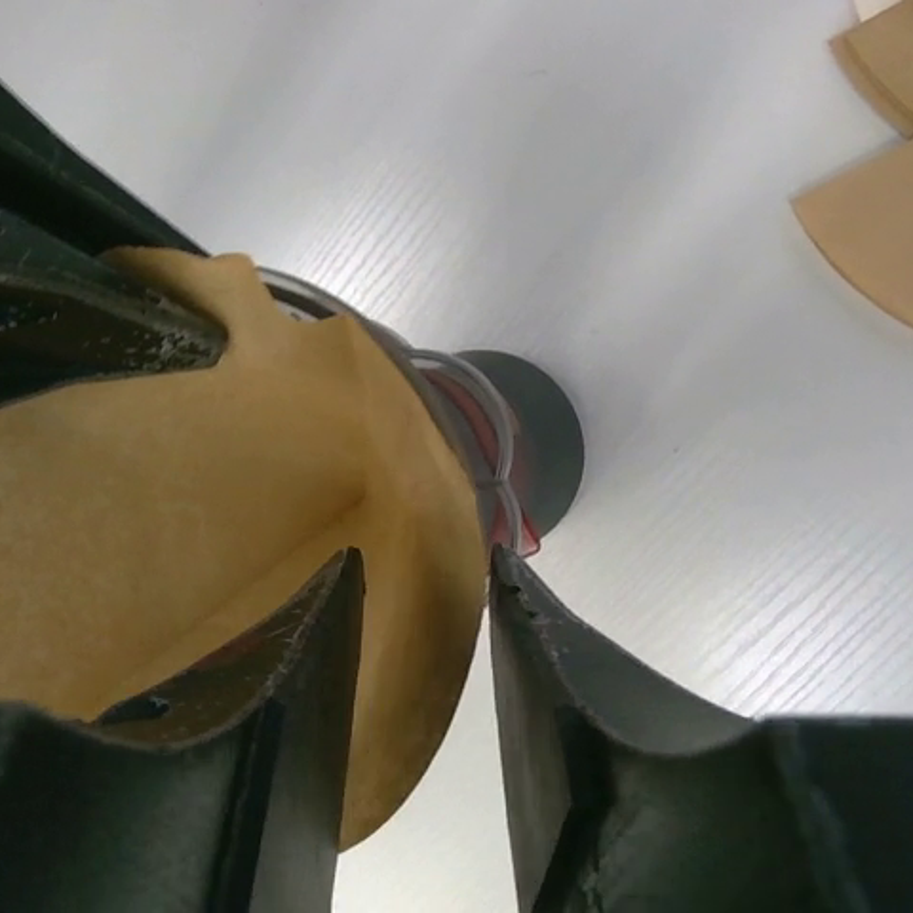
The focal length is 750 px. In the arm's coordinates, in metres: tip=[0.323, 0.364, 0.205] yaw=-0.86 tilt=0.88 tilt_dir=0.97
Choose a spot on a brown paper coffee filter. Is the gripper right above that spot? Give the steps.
Brown paper coffee filter: at (116, 524)
Spot straight below the gripper: (551, 498)
Error right in the image ≈ -0.064 m
Error up in the image ≈ 0.007 m, after correcting for the viewing angle (in raw pixels, the point is below the landing spot)
Image right, in the arm's axes = (cos(yaw), sin(yaw)) = (cos(-0.86), sin(-0.86)) = (0.652, -0.758)
Image up, in the arm's axes = (-sin(yaw), cos(yaw)) = (0.758, 0.652)
Move = error right · image right + error up · image up = -0.064 · (0.652, -0.758) + 0.007 · (0.758, 0.652) = (-0.036, 0.053) m
Goal = tip + move = (0.323, 0.364) + (-0.036, 0.053) = (0.287, 0.417) m
Distance to move = √((-0.036)² + 0.053²) = 0.064 m
Lined up (within 0.02 m)? 0.064 ≥ 0.02, so no
